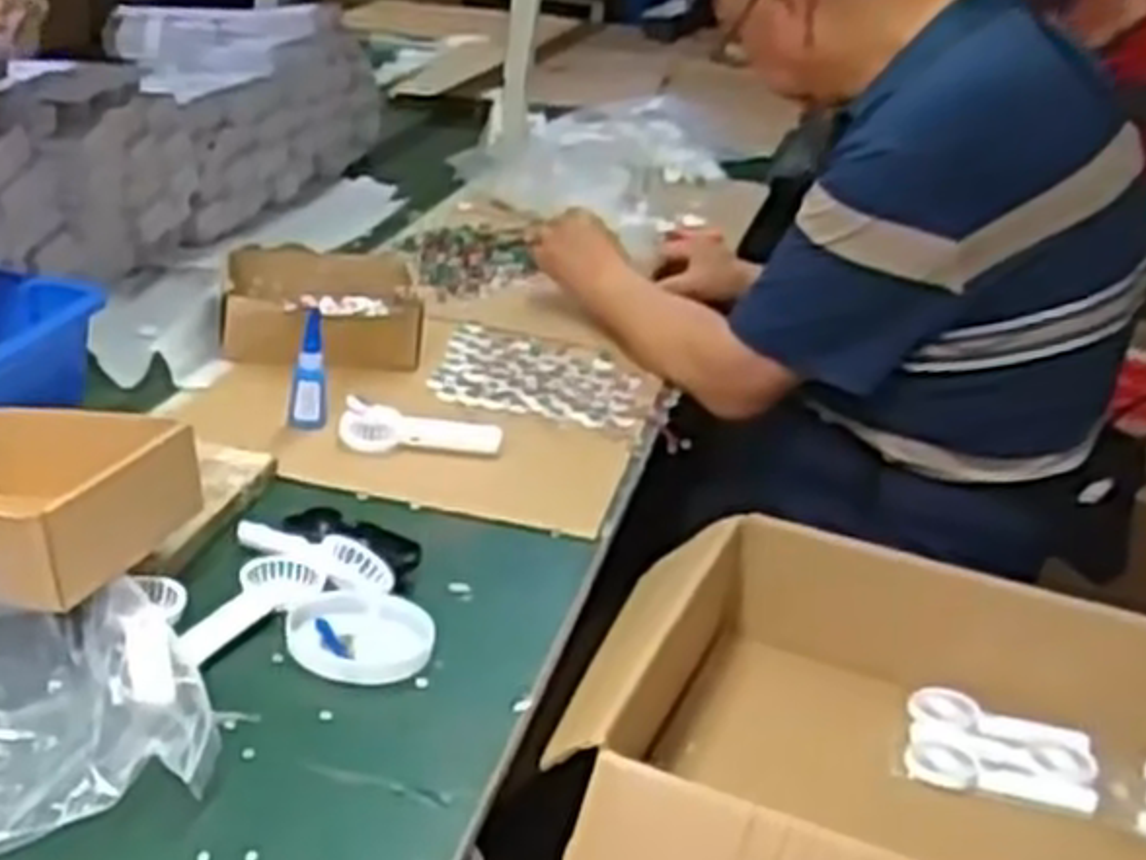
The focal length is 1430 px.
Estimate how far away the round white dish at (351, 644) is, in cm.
97.7
